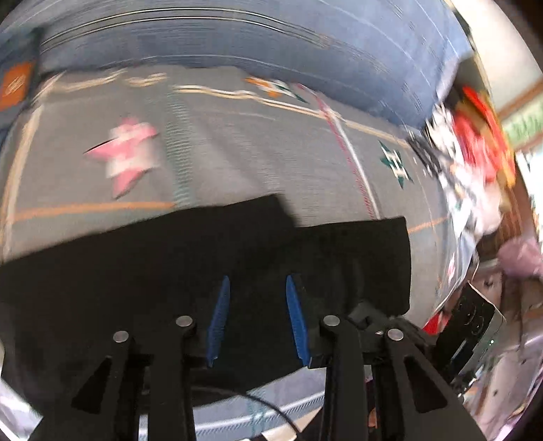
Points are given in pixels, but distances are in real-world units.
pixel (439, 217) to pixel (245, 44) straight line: 56 centimeters.
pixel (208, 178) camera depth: 20 centimeters.
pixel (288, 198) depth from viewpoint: 24 centimeters.
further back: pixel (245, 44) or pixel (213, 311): Pixel (245, 44).
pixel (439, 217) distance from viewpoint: 42 centimeters.
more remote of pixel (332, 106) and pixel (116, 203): Pixel (332, 106).
